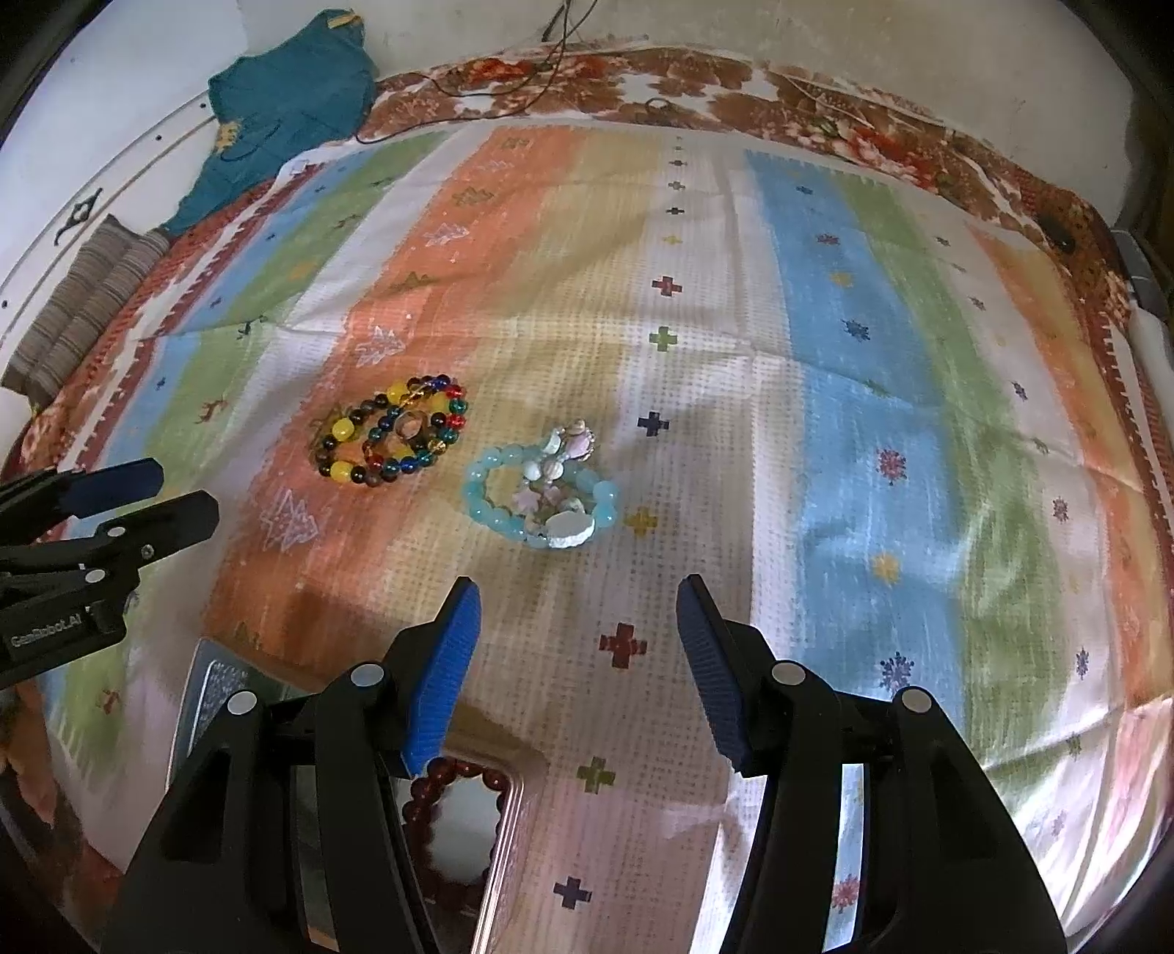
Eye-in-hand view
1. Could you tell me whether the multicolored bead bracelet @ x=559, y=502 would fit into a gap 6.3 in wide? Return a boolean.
True
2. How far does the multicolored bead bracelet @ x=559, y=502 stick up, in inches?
Approx. 0.6 in.
